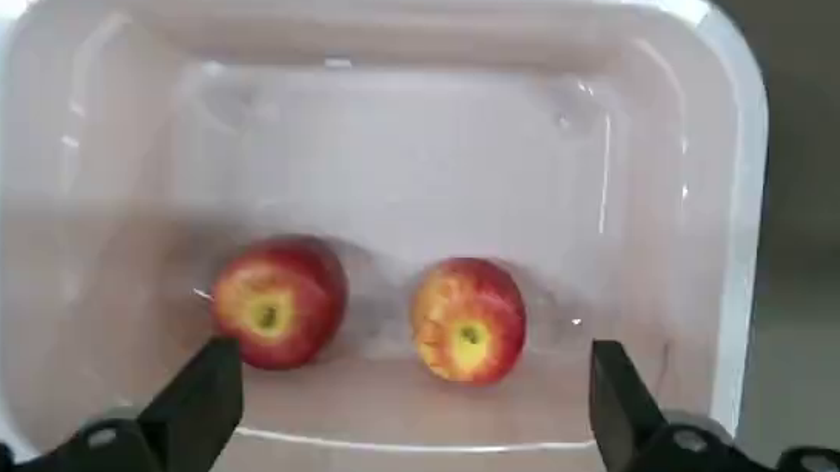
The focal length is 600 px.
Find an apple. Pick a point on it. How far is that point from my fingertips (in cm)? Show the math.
Where the fingertips would meet: pixel (419, 349), depth ≈ 15.6 cm
Apple: pixel (467, 309), depth ≈ 32.5 cm
Ahead = object depth - fingertip depth = 32.5 - 15.6 = 16.9 cm
Right of the fingertips ≈ 1.7 cm
Down from the fingertips ≈ 3.3 cm
Distance = √(ahead² + right² + down²) = √(16.9² + 1.7² + 3.3²) = 17.3 cm
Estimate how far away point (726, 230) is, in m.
0.24
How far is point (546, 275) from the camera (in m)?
0.39
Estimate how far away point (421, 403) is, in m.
0.33
